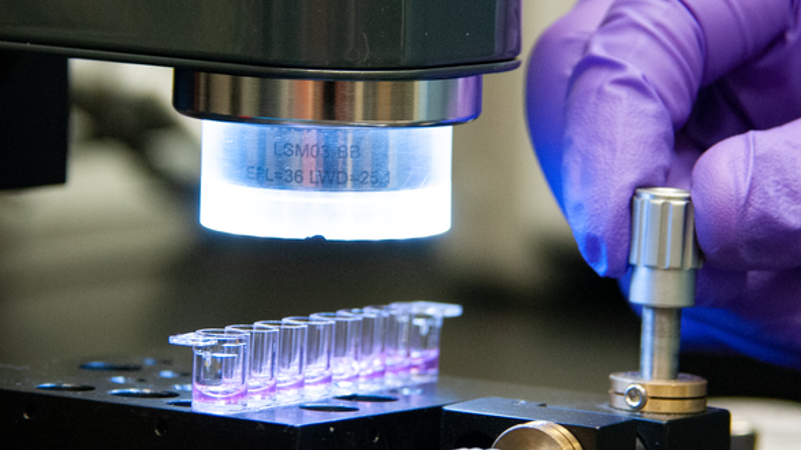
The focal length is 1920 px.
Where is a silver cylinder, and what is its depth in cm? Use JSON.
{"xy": [327, 100], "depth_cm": 22.9}
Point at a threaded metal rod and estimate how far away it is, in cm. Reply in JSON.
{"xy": [659, 342], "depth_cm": 25.4}
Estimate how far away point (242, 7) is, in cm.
22.1
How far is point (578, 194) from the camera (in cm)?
28.6
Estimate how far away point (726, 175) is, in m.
0.272
